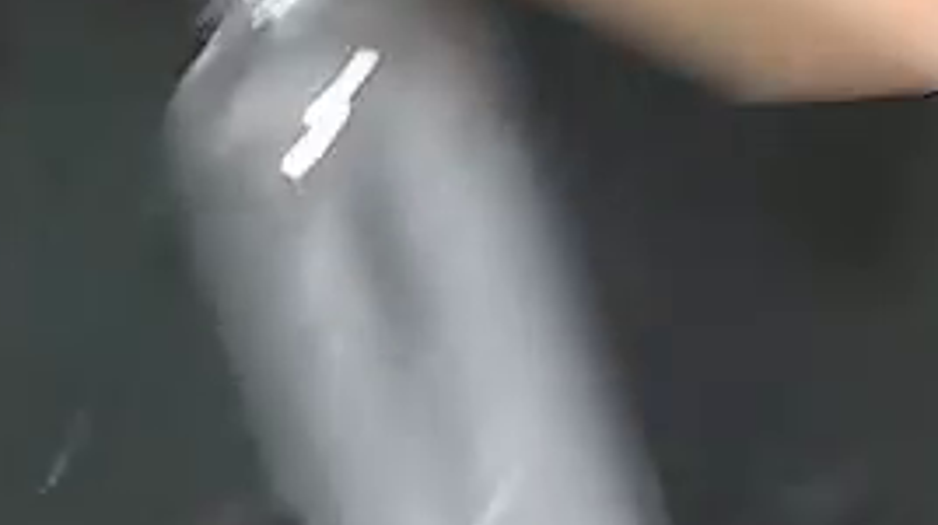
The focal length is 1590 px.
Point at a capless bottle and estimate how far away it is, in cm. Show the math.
Location: (411, 379)
Opposite edges: (230, 353), (563, 234)
Span in the image = sqrt((563 - 230)**2 + (353 - 234)**2) = 354 px
Physical span ~ 5.2 cm
Depth = focal length * physical span / span in the image = 1590 * 5.2 / 354 = 23.4 cm
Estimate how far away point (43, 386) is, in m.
0.211
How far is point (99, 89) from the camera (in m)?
0.207
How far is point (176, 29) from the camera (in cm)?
20.9
